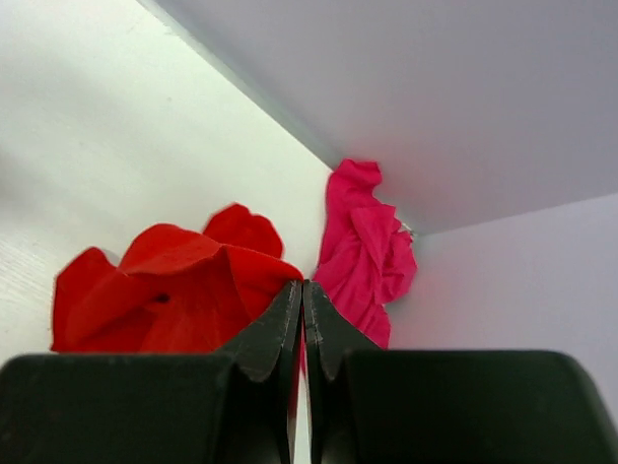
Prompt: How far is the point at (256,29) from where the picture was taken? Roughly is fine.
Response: 21 inches

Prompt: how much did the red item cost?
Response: there's no way to tell its price from the photo.

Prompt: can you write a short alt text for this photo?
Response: a black gripper over a white surface with a crumpled red cloth and a crumpled pink cloth near pale grey walls.

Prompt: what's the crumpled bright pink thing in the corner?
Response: it's a piece of fabric, maybe a garment, bunched up against the pale walls.

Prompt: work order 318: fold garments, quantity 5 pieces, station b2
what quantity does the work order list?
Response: 5 pieces

